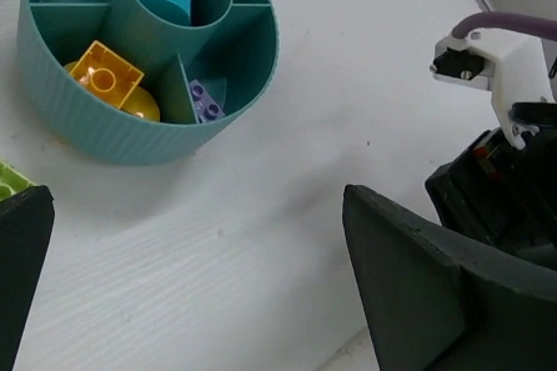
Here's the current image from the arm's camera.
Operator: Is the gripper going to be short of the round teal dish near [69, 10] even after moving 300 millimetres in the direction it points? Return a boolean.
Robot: False
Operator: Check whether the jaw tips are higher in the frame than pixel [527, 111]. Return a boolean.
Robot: False
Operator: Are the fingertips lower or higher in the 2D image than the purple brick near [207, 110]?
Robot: Lower
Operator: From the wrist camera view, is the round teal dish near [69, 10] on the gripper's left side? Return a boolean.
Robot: True
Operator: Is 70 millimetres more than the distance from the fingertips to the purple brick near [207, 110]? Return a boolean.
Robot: False
